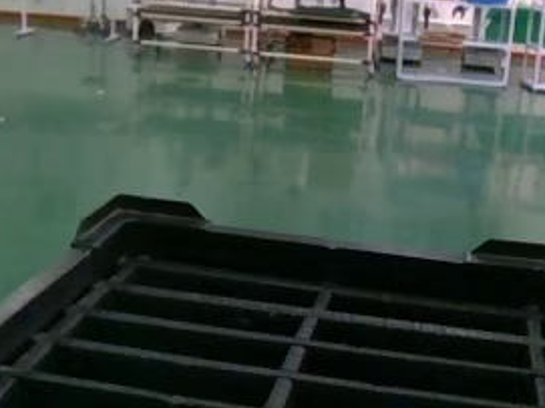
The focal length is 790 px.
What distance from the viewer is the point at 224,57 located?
5.999 meters

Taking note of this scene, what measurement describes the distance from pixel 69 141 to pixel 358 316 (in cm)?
357.0

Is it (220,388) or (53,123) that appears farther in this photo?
(53,123)

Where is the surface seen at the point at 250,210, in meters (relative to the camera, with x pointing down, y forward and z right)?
(0.022, 3.108, -0.083)

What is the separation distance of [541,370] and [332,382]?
0.120 m

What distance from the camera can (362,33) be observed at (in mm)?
5571

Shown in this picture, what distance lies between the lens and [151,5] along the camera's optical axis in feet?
19.560

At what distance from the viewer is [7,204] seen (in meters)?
3.127

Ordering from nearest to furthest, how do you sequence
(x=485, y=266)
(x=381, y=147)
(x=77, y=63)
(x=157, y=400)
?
(x=157, y=400), (x=485, y=266), (x=381, y=147), (x=77, y=63)

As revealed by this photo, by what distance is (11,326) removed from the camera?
1.456ft

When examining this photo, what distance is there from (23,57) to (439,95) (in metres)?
2.949

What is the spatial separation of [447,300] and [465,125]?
414.0cm

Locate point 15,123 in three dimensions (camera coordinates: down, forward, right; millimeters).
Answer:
(-416, 4128, -1318)

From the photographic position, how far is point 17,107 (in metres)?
4.413

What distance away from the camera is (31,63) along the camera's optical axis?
216.94 inches

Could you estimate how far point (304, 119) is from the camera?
4.479 meters

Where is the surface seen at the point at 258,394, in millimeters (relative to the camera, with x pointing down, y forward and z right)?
(104, 432, -7)

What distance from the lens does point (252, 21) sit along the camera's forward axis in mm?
5755

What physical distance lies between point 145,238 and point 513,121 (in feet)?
14.512

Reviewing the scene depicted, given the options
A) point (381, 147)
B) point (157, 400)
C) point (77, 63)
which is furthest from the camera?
point (77, 63)

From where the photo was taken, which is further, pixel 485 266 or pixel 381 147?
pixel 381 147

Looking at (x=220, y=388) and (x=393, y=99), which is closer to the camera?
(x=220, y=388)

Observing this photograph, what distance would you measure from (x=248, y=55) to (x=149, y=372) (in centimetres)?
565.0
